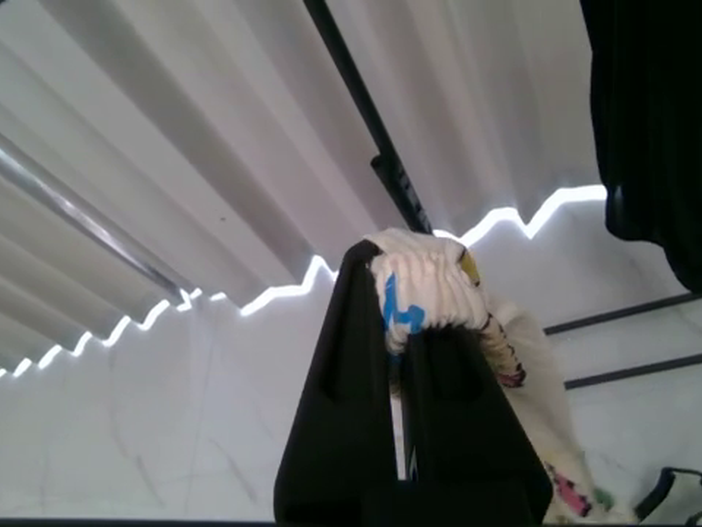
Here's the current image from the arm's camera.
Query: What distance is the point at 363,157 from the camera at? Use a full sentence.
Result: The z-distance from the camera to the point at 363,157 is 1210mm.
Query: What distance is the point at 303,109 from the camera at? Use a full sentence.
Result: The z-distance from the camera to the point at 303,109 is 1077mm.
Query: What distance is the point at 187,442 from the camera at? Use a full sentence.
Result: The z-distance from the camera to the point at 187,442 is 1376mm.
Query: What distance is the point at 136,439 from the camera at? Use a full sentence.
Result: The z-distance from the camera to the point at 136,439 is 1465mm.
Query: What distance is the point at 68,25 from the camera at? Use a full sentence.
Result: The z-distance from the camera to the point at 68,25 is 900mm.
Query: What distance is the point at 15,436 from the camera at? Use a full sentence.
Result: The z-distance from the camera to the point at 15,436 is 1705mm.
